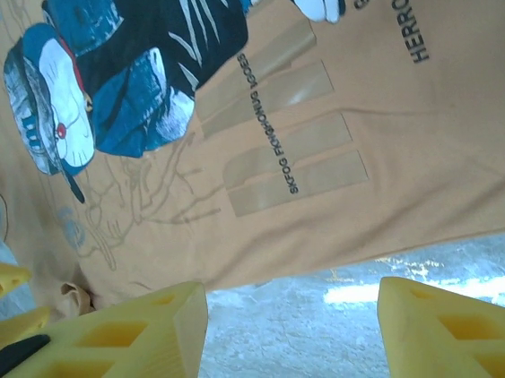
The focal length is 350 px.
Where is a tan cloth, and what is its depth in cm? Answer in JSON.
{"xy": [409, 154], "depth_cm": 16.9}
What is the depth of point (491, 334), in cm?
6.7
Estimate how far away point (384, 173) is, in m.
0.18
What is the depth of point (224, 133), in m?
0.23
